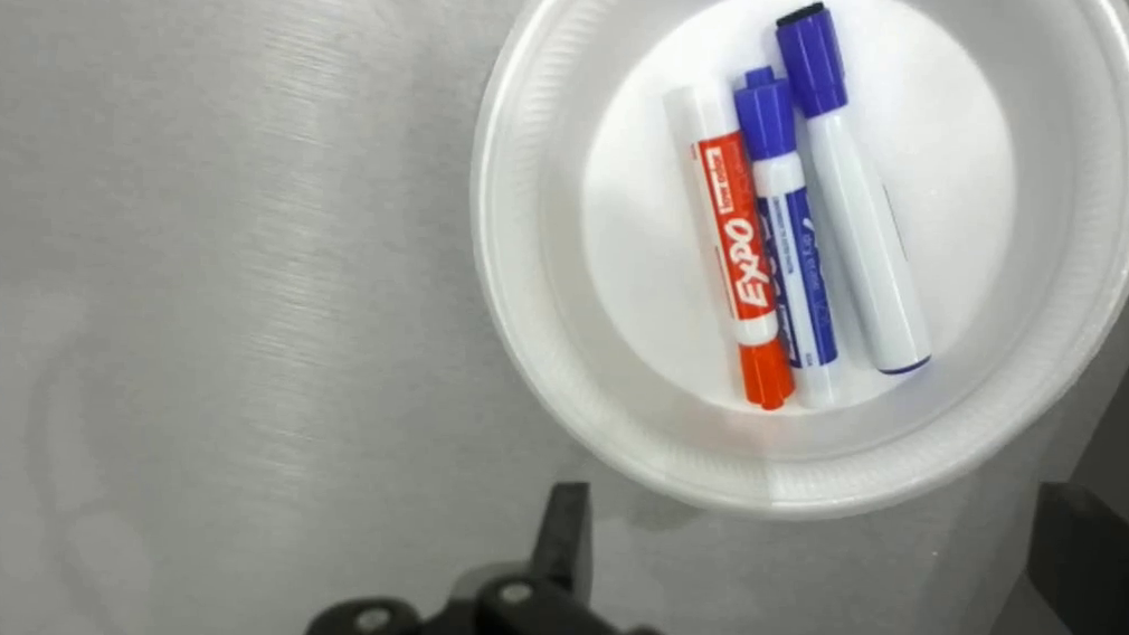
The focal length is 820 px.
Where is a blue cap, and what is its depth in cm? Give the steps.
Position in the image: (814, 65)
Edges: (786, 68), (840, 53)
Size in pixels = √((840 − 786)² + (68 − 53)²) = 56 px
Actual size ≈ 1.7 cm
Depth = focal length × actual size / size in pixels = 820 × 1.7 / 56 = 24.9 cm
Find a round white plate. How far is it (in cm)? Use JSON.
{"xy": [505, 223], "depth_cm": 28.6}
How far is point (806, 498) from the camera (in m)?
0.32
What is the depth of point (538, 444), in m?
0.34
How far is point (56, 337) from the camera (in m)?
0.33
